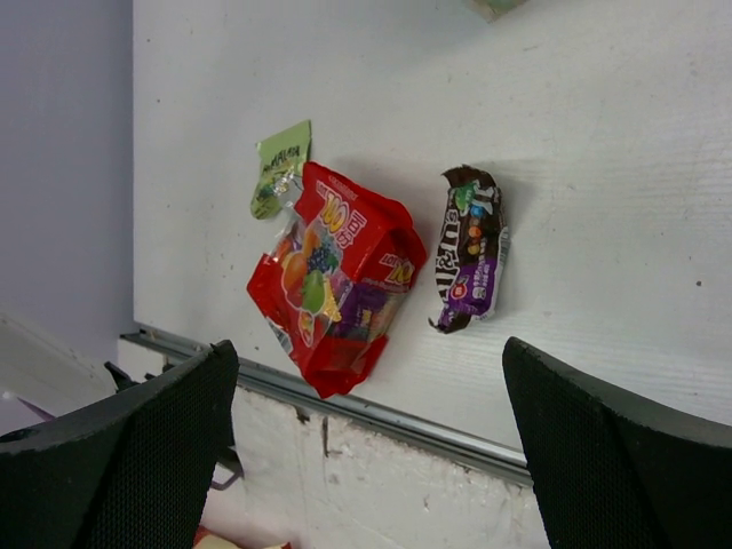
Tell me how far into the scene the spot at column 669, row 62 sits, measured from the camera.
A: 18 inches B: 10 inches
B

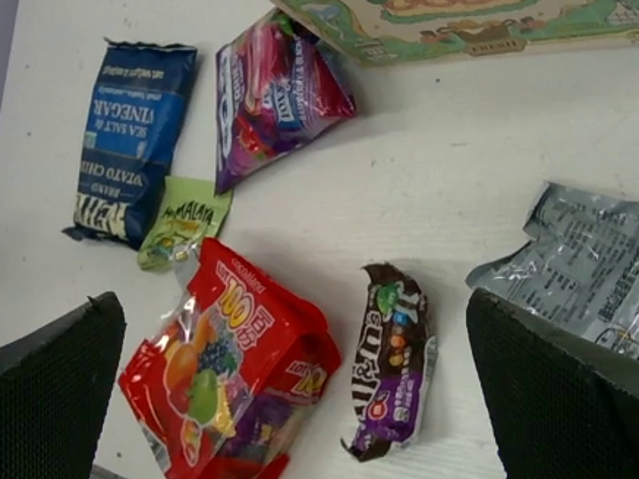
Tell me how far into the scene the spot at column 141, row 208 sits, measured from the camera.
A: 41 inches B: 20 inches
B

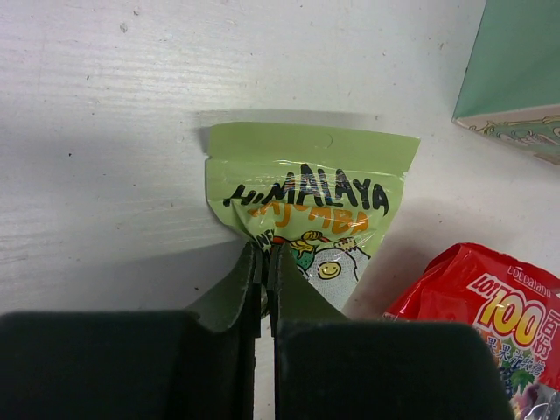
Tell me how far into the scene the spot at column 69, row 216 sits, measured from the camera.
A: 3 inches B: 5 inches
B

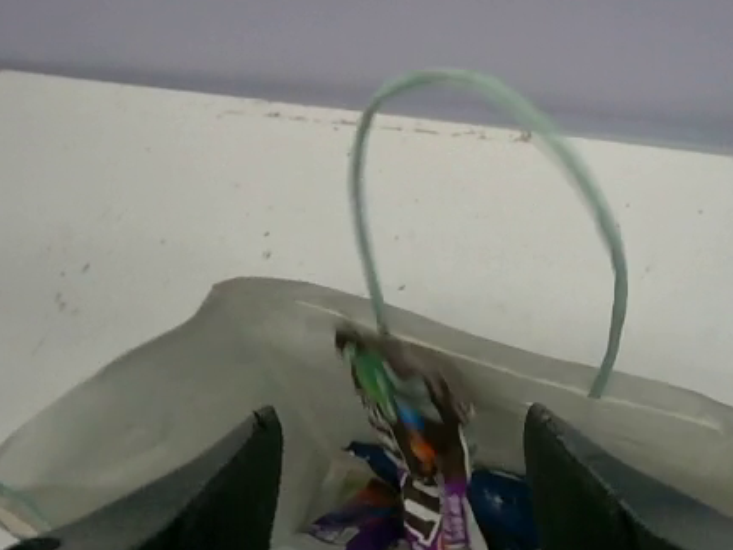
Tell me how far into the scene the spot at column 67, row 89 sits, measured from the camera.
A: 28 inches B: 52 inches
A

